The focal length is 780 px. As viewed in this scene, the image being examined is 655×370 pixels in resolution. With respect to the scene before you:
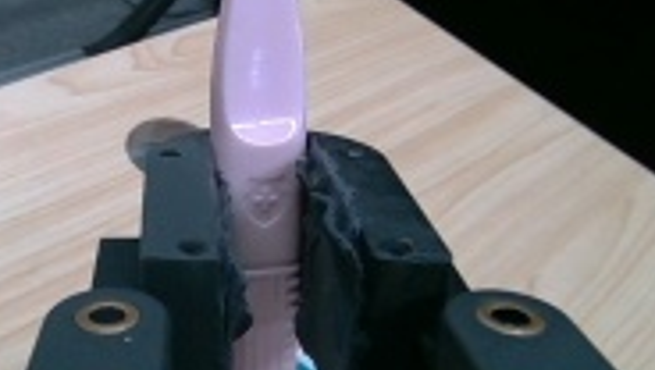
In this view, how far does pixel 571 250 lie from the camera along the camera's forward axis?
44.5cm

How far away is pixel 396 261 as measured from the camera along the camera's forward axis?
0.258ft

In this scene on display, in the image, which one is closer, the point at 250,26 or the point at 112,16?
the point at 250,26

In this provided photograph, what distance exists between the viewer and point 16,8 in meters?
1.416

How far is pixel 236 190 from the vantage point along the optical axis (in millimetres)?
93

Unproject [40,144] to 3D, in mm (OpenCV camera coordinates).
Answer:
(-143, -21, 370)

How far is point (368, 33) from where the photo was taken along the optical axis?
1.790 ft

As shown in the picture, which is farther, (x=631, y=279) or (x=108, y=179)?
(x=631, y=279)

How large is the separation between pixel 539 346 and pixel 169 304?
35 millimetres

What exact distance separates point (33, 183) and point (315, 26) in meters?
0.247

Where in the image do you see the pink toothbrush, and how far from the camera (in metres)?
(258, 97), 0.091 metres

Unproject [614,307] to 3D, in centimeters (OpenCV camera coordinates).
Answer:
(14.1, 6.2, 42.2)

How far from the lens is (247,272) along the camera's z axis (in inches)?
3.77

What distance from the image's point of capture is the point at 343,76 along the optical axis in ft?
1.634

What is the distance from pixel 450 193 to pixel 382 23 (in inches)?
6.62

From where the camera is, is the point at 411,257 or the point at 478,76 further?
the point at 478,76

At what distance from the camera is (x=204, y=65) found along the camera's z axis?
0.461 metres

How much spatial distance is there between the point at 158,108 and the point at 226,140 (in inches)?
13.36
